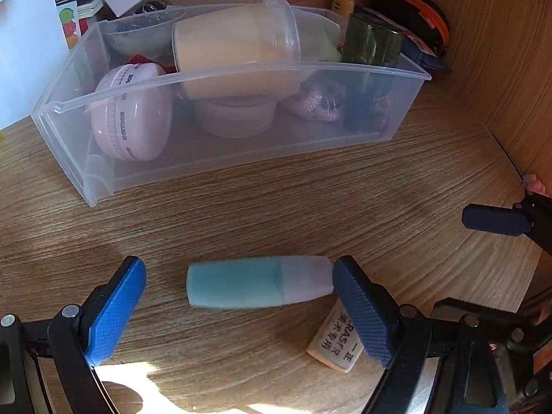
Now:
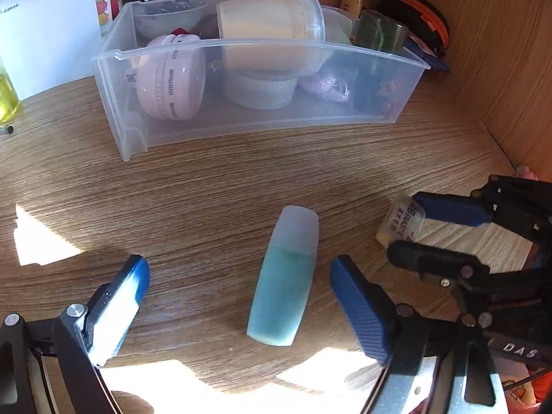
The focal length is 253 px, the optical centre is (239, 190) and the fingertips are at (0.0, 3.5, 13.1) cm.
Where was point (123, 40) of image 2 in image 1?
[86, 68]
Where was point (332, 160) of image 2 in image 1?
[315, 196]
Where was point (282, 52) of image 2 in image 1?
[250, 78]
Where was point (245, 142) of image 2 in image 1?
[216, 180]
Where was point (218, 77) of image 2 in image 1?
[188, 104]
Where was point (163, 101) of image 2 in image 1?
[119, 145]
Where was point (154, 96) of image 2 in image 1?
[109, 140]
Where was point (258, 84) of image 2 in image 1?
[230, 111]
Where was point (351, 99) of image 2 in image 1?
[341, 118]
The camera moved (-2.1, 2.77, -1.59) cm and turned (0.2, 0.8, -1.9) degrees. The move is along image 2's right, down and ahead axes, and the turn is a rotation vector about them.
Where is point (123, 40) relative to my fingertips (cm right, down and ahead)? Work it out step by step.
In image 1: (86, 68)
Lens distortion: too large to triangulate
Depth by eye ≈ 15.5 cm
Right of the camera ≈ -9.0 cm
Down from the camera ≈ -11.6 cm
From the fingertips = (right, down, depth) - fingertips = (-9.0, -11.6, 15.5) - (0.0, 3.5, 13.1) = (-9.0, -15.1, 2.4) cm
If I closed now, would that point be between the fingertips? no
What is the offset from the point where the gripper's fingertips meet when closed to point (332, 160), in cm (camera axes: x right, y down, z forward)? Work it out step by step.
In image 1: (315, 196)
Lens distortion: small
Without the rotation = (315, 196) rotated by (-0.2, -0.8, 1.9) degrees = (311, 199)
Parallax in y = 199 - 160 = 39 px
Pixels from centre = 199 - 190 = 9 px
Depth = (focal length · move down - pixels from centre · move ahead) / parallax = (253 · 2.77 - 9 · (-1.59)) / 39 = (700.81 - (-14.31)) / 39 = 715.12 / 39 = 18.3 cm
Right of the camera ≈ 7.1 cm
Down from the camera ≈ -2.3 cm
From the fingertips = (right, down, depth) - fingertips = (7.1, -2.3, 18.3) - (0.0, 3.5, 13.1) = (7.1, -5.8, 5.2) cm
If I closed now, would that point be between the fingertips? no
